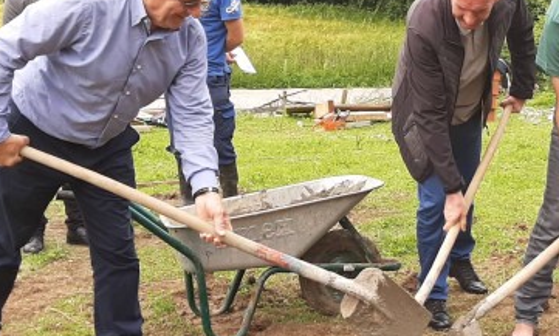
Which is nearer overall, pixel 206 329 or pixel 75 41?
pixel 75 41

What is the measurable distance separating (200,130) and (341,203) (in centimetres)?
86

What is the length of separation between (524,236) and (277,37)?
59.8 feet

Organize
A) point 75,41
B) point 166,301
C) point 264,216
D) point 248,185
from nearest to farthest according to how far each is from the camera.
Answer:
point 75,41 < point 264,216 < point 166,301 < point 248,185

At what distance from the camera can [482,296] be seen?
16.4ft

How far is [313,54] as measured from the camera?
2058 centimetres

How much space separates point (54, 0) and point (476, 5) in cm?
164

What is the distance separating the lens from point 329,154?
34.7ft

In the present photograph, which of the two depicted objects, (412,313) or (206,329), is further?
(206,329)

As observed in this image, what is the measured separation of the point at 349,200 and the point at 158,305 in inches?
52.6

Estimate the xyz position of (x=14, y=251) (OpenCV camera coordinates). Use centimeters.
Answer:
(-107, 33, 399)

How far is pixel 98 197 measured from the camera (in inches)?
156

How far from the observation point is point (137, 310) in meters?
4.19

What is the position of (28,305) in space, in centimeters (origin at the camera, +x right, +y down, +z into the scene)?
(-133, 73, 527)

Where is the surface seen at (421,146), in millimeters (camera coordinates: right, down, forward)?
(640, -96, 4207)

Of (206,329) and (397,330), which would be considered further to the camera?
(206,329)

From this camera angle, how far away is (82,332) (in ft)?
15.8

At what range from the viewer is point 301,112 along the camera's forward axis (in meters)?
14.8

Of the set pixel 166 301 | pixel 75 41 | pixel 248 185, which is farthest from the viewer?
pixel 248 185

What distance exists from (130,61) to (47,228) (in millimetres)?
3722

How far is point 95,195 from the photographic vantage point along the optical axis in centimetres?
396

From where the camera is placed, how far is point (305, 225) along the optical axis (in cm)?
439

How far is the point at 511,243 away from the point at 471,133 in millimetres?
1542
